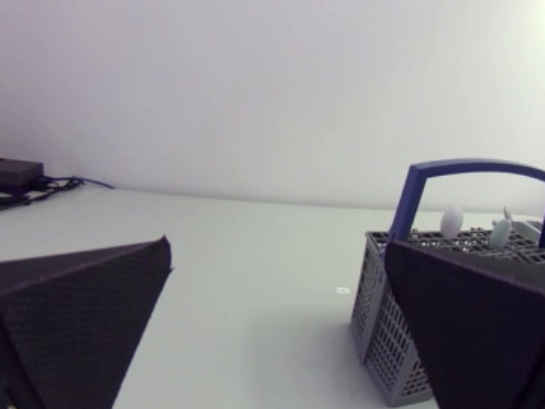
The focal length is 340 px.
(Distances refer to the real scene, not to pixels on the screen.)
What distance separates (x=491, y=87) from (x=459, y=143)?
0.188 m

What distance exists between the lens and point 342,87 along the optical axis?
0.742 m

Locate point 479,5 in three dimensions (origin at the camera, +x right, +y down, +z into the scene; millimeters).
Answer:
(557, -512, 678)

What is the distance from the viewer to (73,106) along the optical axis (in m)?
0.720

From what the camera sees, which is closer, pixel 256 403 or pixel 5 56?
pixel 256 403

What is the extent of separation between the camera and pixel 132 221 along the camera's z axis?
2.014 ft

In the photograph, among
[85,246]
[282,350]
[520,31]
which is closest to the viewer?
[282,350]

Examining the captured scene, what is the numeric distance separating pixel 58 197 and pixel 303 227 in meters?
0.551

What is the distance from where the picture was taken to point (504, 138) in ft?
2.639

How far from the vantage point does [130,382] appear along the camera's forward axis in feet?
0.873

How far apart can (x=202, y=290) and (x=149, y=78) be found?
1.706ft

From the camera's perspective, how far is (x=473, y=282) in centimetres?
5.9

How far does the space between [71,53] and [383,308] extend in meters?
0.839

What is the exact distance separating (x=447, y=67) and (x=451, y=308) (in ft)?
2.825

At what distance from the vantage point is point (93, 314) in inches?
2.61

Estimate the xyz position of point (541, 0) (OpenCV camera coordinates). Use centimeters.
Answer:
(83.3, -59.0, 66.7)

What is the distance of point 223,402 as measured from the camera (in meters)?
0.265

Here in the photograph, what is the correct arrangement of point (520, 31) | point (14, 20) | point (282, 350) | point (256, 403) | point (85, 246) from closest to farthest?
point (256, 403) < point (282, 350) < point (85, 246) < point (14, 20) < point (520, 31)

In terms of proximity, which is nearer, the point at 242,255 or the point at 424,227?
the point at 242,255

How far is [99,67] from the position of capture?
0.694 m

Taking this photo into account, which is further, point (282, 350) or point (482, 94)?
point (482, 94)

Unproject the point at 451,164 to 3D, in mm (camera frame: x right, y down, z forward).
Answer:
(147, -30, 254)

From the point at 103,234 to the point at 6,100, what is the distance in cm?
55.6
